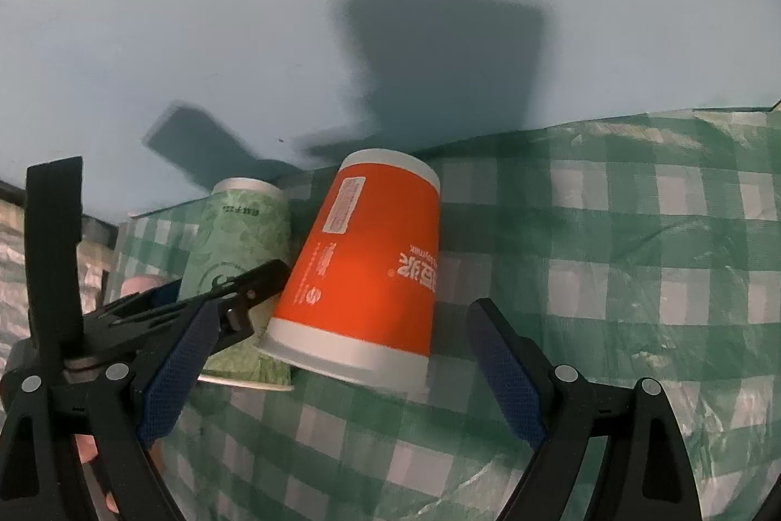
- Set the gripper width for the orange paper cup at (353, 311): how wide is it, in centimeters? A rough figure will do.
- 6 cm
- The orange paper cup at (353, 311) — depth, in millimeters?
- 127 mm
